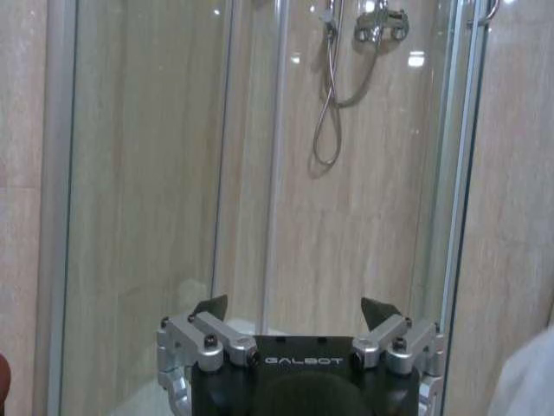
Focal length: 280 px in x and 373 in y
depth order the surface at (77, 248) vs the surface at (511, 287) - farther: surface at (511, 287)
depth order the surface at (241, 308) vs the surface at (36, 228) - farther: surface at (241, 308)
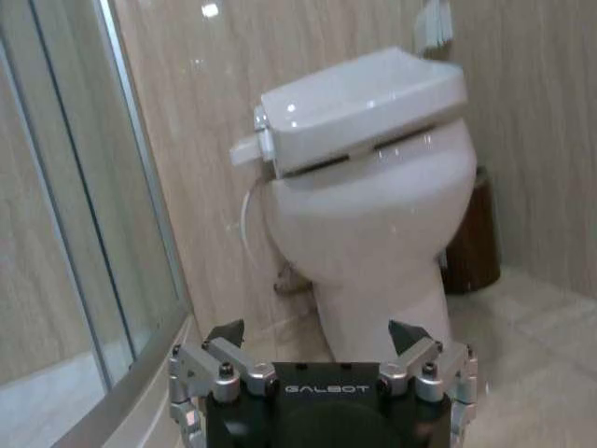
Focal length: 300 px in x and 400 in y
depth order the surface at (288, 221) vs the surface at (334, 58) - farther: surface at (334, 58)
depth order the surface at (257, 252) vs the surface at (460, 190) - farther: surface at (257, 252)
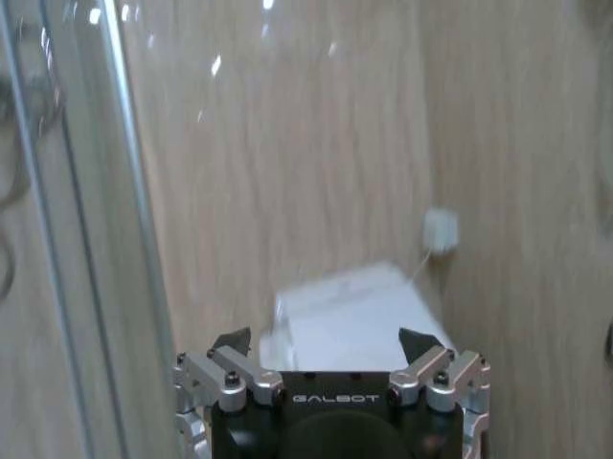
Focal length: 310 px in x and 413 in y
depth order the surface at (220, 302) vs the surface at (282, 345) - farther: surface at (220, 302)
